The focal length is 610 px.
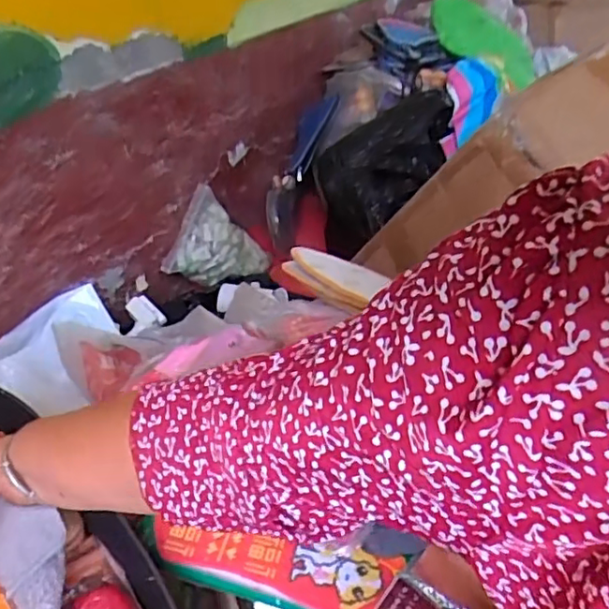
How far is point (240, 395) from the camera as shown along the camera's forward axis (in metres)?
0.343

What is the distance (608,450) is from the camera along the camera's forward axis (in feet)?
0.657

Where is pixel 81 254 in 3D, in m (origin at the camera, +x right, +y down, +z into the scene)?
(-0.401, -0.089, 1.095)

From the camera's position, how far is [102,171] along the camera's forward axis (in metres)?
1.112

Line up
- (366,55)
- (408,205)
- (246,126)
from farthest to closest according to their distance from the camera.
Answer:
1. (366,55)
2. (246,126)
3. (408,205)

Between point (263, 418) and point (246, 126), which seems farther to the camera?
point (246, 126)

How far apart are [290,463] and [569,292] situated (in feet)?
0.564

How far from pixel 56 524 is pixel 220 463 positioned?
0.751 ft

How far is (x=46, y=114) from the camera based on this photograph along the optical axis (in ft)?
3.113

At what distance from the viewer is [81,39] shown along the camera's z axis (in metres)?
0.983

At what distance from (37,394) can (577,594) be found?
830 millimetres

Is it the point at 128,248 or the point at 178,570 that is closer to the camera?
the point at 178,570

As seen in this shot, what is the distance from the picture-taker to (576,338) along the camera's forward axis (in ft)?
0.637

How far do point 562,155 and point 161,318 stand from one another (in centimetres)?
73.6

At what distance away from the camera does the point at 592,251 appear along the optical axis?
0.634ft

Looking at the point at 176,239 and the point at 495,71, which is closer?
the point at 176,239

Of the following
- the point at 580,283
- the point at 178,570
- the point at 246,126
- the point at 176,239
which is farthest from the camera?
the point at 246,126

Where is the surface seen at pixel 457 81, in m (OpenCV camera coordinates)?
(0.356, -0.518, 1.451)

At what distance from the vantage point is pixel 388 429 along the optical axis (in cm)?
25.5

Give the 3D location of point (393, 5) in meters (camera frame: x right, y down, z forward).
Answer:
(0.301, -1.020, 2.138)

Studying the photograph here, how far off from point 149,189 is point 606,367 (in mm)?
1155

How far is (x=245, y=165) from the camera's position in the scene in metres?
1.531

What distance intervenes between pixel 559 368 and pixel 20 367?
86.8cm
